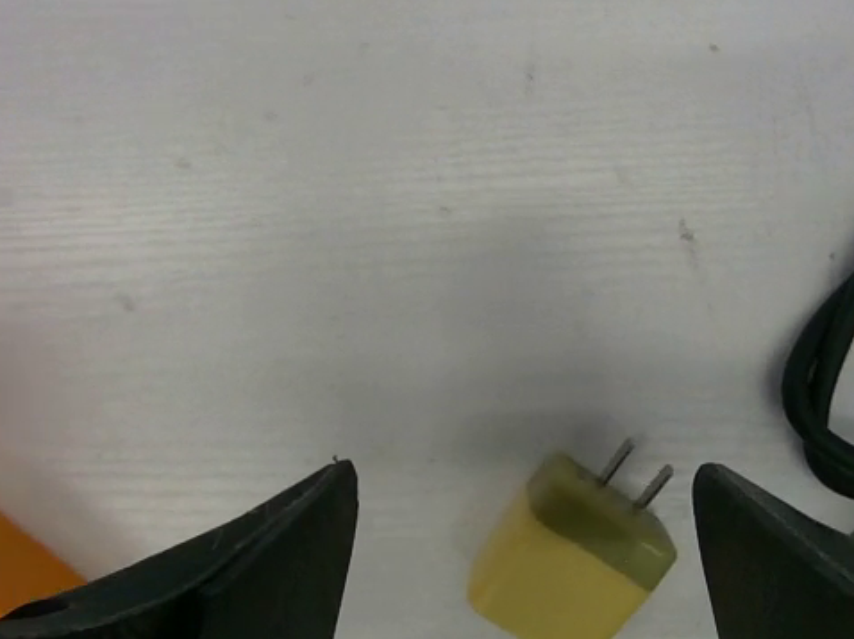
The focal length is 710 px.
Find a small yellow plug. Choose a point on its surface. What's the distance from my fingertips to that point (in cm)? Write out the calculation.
Where the fingertips would meet: at (524, 481), depth ≈ 14.9 cm
Small yellow plug: at (577, 554), depth ≈ 17.9 cm
Ahead = object depth − fingertip depth = 17.9 − 14.9 = 3.0 cm
Right of the fingertips ≈ 1.3 cm
Down from the fingertips ≈ 2.2 cm
Straight-line distance = √(ahead² + right² + down²) = √(3.0² + 1.3² + 2.2²) = 3.9 cm
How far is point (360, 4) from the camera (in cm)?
17.5
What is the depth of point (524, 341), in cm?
19.4
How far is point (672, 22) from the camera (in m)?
0.179
